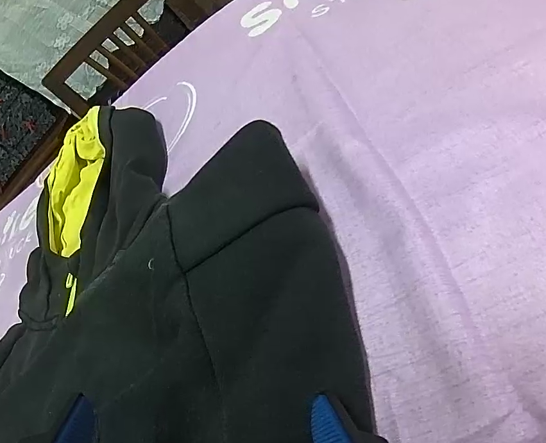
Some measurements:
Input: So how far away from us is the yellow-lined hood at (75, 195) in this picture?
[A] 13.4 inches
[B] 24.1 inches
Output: [A]
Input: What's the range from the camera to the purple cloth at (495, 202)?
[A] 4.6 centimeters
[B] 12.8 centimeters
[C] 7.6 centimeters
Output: [B]
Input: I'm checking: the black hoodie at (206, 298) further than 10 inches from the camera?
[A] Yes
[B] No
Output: [B]
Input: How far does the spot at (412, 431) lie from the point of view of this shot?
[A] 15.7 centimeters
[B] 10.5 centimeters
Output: [B]
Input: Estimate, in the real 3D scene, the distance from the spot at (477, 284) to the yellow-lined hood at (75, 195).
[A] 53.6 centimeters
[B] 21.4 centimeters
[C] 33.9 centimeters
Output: [C]
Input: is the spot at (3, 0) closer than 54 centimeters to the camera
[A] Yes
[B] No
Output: [B]
